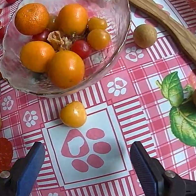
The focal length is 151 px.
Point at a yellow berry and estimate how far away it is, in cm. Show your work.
Position in the image: (73, 114)
Edges: (67, 103), (79, 127)
Apparent span = sqrt((79 - 67)^2 + (127 - 103)^2) = 27 px
Actual span ≈ 2.3 cm
Depth = focal length * actual span / apparent span = 151 * 2.3 / 27 = 12.9 cm
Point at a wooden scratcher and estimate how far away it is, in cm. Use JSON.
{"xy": [183, 37], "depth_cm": 12.7}
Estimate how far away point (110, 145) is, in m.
0.136
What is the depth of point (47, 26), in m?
0.147
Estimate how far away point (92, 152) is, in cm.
13.9
